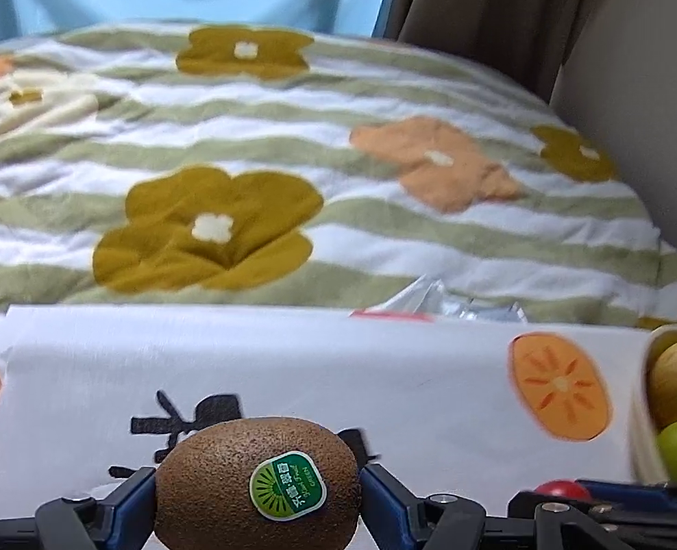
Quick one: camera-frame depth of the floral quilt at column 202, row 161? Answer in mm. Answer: roughly 705 mm
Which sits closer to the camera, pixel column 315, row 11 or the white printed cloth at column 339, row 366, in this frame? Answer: the white printed cloth at column 339, row 366
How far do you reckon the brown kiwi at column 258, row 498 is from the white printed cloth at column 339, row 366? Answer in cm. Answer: roughly 17 cm
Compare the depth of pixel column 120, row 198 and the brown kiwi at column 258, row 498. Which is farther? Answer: pixel column 120, row 198
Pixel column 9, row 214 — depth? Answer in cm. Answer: roughly 59 cm
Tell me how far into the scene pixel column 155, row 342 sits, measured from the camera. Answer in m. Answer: roughly 0.27 m
